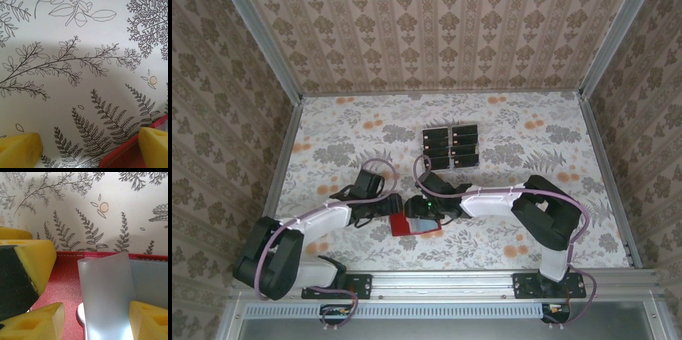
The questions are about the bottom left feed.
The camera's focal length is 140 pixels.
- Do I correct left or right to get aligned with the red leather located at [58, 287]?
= left
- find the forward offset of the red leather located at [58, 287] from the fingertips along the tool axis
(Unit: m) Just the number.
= 0.039
